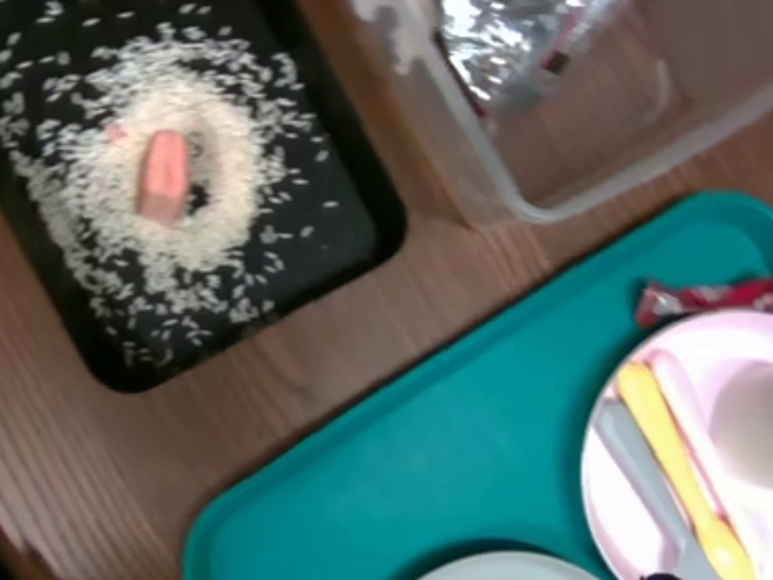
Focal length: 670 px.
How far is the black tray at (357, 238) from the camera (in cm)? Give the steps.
True size ~ 19.8 cm
Opposite edges: (0, 201), (310, 33)
Size in pixels = sqrt((310 - 0)**2 + (201 - 33)**2) = 353 px
Distance = focal length * true size / size in pixels = 670 * 19.8 / 353 = 37.6 cm
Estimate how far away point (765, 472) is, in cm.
37.2
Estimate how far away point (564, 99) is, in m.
0.39
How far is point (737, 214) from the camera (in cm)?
39.4
